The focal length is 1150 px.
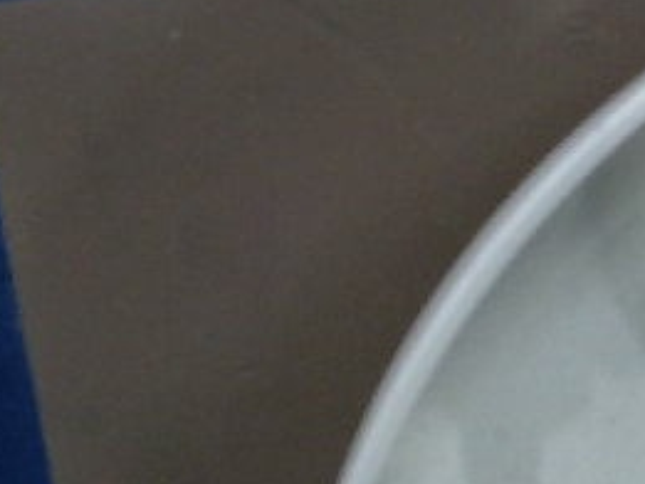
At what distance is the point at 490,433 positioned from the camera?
0.560 ft

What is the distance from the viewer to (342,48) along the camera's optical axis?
14.9 cm

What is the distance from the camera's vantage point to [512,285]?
0.542ft

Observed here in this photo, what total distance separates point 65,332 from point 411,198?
5.0cm

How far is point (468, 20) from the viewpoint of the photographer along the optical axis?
153 mm

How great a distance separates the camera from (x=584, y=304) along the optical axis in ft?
0.559

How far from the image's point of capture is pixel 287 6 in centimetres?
14.5

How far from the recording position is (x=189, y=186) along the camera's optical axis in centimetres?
14.8

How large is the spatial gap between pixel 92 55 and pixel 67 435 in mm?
51

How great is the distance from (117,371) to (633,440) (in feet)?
0.267

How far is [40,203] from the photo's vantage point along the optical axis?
14.2 cm

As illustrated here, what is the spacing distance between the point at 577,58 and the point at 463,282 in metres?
0.035

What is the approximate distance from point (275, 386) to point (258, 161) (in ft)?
0.106

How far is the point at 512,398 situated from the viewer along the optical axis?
0.559 feet

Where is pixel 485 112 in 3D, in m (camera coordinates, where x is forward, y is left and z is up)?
(0.158, -0.022, 0.018)

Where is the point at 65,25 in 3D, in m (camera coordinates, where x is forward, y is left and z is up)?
(0.137, 0.031, 0.026)

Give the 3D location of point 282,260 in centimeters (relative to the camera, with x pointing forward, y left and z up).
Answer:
(15.5, 0.5, -0.2)

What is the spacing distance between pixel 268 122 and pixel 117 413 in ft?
0.145
